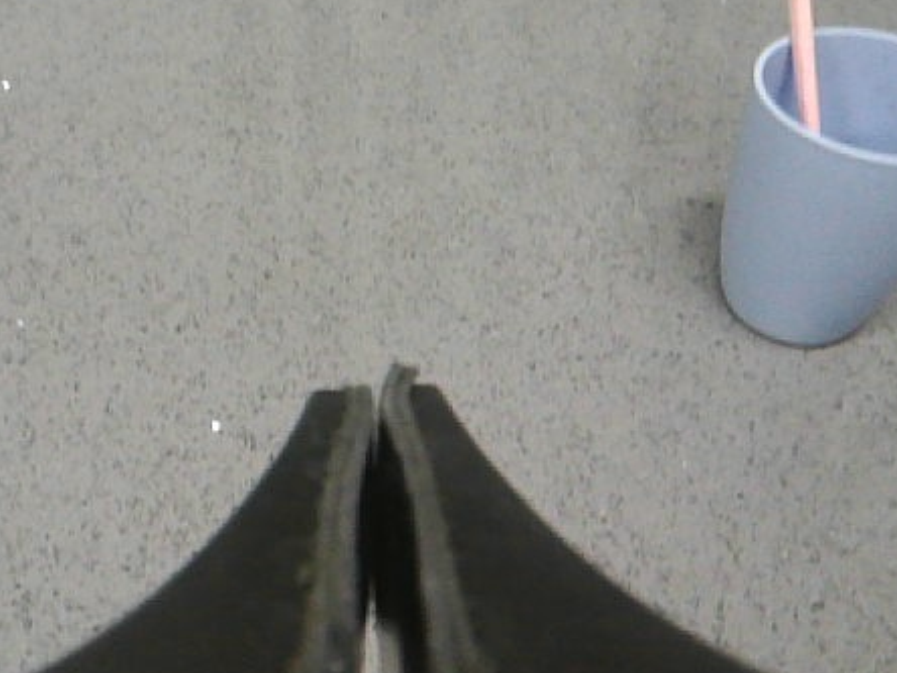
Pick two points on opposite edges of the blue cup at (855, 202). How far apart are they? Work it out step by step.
True span ~ 11.4 cm
Edges: (824, 343), (894, 35)
Apparent span = sqrt((894 - 824)**2 + (343 - 35)**2) = 316 px
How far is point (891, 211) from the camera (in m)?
0.316
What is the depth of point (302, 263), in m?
0.418
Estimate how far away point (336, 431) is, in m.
0.102
